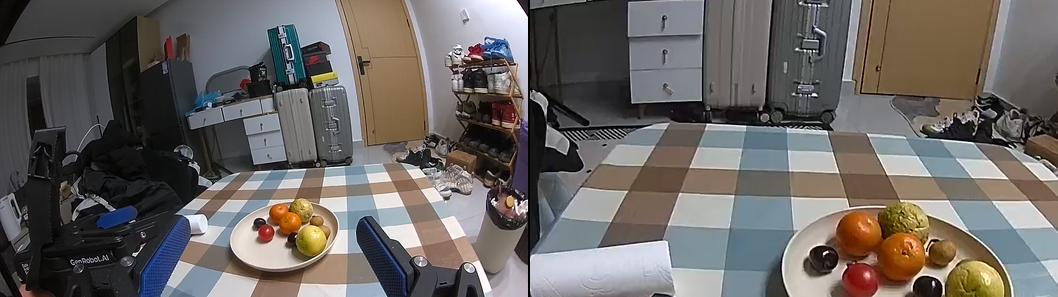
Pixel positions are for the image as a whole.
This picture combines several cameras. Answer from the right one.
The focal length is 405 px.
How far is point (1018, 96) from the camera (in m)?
2.642
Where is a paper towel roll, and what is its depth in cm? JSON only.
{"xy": [602, 275], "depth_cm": 28.7}
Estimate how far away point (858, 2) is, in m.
2.320
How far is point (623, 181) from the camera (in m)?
0.490
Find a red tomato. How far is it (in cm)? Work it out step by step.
Location: (860, 282)
Edges: (845, 267), (873, 295)
Apparent span = √((873 − 845)² + (295 − 267)²) = 40 px
Real span ≈ 3.6 cm
Distance = focal length × real span / apparent span = 405 × 3.6 / 40 = 36.5 cm
